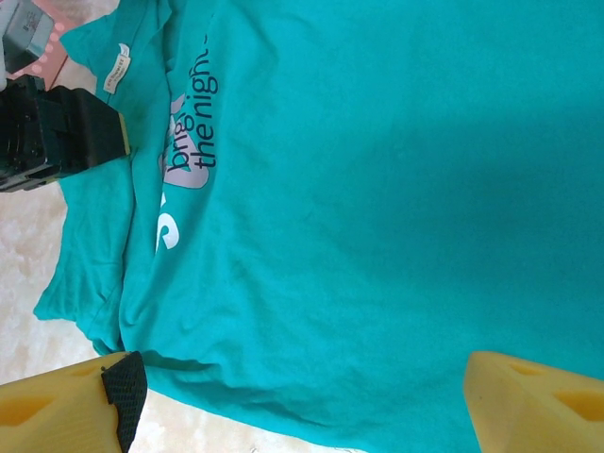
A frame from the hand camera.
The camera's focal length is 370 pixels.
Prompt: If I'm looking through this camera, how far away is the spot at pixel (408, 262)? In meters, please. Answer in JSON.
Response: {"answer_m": 0.200}

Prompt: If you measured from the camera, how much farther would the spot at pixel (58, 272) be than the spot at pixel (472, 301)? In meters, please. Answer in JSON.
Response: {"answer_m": 0.157}

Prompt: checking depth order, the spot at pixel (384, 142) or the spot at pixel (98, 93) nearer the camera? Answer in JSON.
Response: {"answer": "spot at pixel (384, 142)"}

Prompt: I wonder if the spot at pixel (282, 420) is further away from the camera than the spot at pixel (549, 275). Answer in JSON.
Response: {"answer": true}

